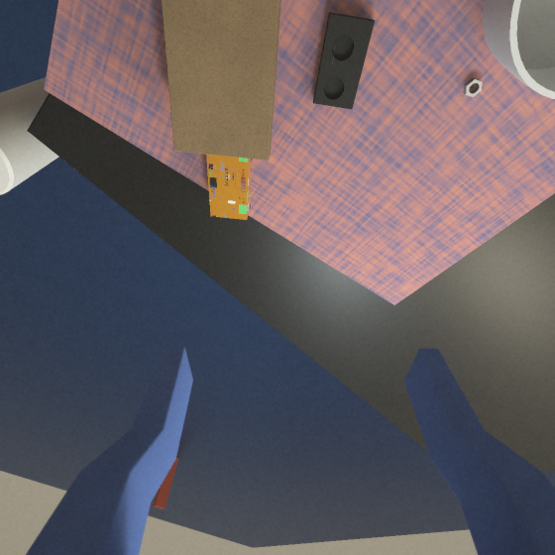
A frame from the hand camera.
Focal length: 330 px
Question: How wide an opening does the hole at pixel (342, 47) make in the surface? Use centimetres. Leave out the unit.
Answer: 1.9

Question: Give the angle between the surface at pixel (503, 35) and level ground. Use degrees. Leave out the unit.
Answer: 86

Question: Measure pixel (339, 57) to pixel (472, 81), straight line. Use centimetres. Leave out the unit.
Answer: 12.1

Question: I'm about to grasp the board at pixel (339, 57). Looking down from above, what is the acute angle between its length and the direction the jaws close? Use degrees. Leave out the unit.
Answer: 84

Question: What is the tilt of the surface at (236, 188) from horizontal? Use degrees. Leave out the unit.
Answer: 0

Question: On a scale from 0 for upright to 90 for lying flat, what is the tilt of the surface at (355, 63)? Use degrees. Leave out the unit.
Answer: 90

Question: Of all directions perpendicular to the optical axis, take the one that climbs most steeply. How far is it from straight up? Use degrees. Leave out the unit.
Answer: 48

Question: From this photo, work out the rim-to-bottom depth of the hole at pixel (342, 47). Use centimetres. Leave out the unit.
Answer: 0.4

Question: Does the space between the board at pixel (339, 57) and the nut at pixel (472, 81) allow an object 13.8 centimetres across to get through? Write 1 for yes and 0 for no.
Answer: 0

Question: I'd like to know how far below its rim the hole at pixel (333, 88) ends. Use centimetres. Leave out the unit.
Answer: 0.5

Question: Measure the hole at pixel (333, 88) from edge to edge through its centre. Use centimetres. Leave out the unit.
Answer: 1.9

